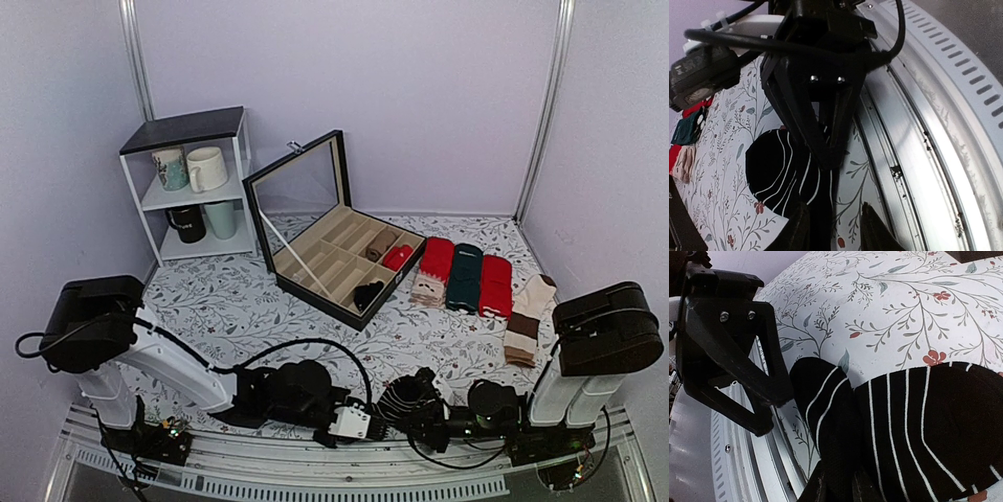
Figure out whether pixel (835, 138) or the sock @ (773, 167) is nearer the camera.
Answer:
pixel (835, 138)
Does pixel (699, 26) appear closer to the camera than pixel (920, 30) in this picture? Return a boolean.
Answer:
false
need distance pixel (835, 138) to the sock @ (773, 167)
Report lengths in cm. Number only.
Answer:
7.9
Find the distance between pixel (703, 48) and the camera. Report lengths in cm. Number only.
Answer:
7.8
